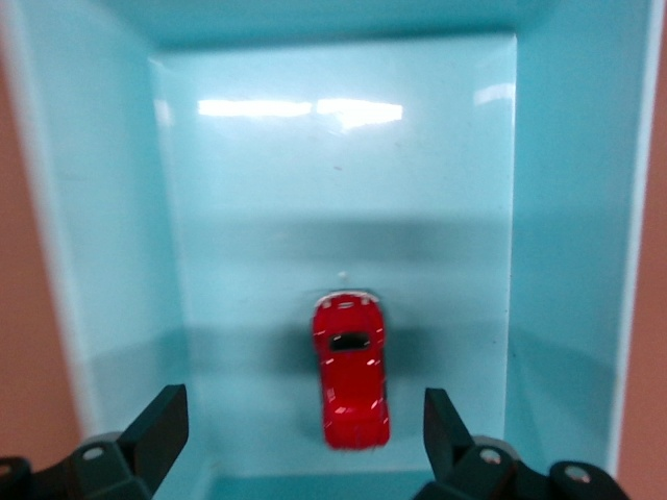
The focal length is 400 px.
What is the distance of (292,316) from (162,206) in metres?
0.111

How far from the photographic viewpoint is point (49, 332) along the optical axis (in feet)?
0.934

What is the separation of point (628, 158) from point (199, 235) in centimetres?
23.8

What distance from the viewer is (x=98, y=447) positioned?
109 mm

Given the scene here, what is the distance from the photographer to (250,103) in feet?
0.828

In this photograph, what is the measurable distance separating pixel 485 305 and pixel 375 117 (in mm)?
146

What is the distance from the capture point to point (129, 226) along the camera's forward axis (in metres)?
0.223

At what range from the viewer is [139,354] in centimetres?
23.0

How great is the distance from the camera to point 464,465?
10.2cm

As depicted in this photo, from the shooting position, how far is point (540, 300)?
235mm

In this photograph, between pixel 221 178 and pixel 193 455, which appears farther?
pixel 193 455

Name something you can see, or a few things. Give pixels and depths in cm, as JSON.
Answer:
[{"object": "glossy red beetle toy", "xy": [352, 382], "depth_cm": 24.6}]

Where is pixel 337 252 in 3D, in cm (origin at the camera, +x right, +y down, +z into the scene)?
(0.1, 0.1, 27.0)

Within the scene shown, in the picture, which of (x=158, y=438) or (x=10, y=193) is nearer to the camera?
(x=158, y=438)

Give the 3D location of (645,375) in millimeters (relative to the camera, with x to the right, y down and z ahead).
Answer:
(221, 89, 285)

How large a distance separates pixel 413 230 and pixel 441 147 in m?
0.056

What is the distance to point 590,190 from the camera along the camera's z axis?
0.186 metres
